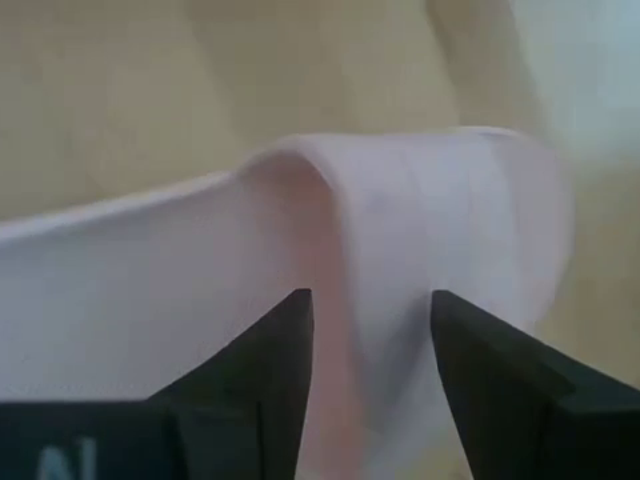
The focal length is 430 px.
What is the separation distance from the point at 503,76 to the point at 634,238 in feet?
0.396

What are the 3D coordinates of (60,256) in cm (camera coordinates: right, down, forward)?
(-7.7, 0.5, 13.2)

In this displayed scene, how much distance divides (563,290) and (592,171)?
0.063m

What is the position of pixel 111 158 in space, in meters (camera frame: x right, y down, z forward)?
(-0.064, -0.025, 0.136)

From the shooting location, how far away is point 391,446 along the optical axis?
0.133 meters

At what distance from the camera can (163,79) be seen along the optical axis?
14.1 centimetres

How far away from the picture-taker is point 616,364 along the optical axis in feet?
0.745

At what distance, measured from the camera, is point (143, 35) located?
138 millimetres

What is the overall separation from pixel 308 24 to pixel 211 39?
0.036m

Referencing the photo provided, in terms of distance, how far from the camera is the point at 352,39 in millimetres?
164

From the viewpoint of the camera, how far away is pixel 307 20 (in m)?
0.157

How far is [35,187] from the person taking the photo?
12.9cm

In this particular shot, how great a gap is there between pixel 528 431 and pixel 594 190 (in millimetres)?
196

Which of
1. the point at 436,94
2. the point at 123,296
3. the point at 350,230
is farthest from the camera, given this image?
the point at 436,94

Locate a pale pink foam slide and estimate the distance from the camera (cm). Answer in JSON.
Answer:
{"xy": [355, 254], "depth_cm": 11.8}

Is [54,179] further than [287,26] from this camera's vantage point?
No

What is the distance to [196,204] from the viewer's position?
14.7 centimetres

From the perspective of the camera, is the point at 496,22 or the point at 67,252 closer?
the point at 67,252
